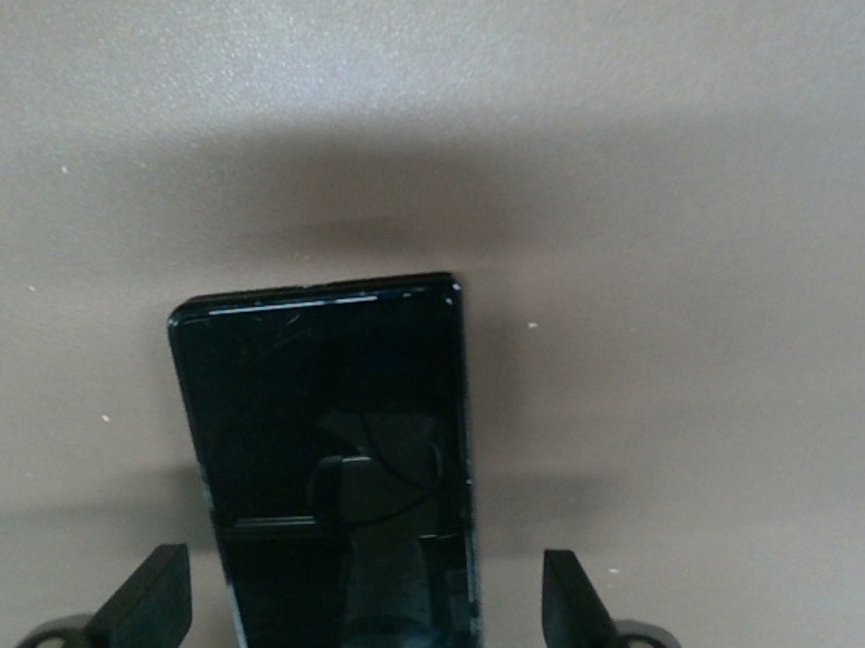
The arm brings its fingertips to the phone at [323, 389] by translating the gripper 1.0 cm left, 5.1 cm up and 1.6 cm back.
